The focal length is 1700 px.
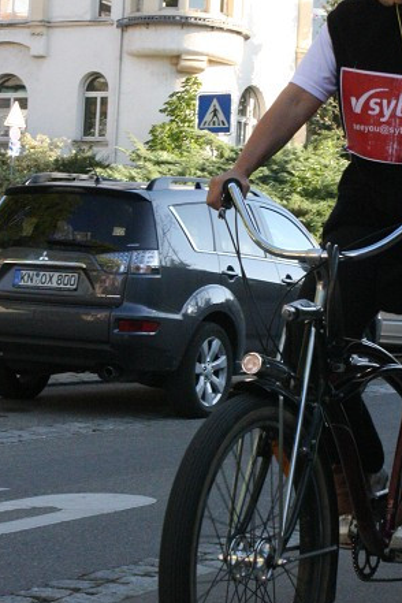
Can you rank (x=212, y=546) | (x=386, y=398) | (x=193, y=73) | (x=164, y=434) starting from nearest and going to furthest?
(x=212, y=546) < (x=386, y=398) < (x=164, y=434) < (x=193, y=73)

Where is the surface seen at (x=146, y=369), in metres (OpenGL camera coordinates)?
(-0.39, -0.49, -12.24)

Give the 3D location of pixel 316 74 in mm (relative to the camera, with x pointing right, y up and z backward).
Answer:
(336, 659, -4933)

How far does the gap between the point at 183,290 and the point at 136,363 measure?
712mm

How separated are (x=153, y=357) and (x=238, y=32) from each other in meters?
39.9

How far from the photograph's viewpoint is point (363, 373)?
15.3 feet

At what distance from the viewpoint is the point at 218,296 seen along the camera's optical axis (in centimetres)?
1284

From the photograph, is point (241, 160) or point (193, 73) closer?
point (241, 160)

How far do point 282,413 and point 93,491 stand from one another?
14.0 ft

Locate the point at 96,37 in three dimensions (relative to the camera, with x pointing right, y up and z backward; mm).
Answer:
(-3219, 8123, -52323)

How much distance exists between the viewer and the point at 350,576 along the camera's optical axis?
21.9 feet

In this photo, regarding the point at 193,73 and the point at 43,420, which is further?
the point at 193,73

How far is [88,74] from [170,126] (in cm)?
2046

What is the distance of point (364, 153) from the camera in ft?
16.0

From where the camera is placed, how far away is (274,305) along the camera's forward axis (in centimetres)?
1446

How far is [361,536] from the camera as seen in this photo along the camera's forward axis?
15.3 feet

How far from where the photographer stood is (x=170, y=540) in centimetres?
389

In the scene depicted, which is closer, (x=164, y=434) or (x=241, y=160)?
(x=241, y=160)

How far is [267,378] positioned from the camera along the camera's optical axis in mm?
4249

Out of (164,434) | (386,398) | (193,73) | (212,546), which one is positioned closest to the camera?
(212,546)

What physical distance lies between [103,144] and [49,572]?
4628 centimetres

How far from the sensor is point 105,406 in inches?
524

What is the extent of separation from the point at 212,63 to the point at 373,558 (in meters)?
46.8
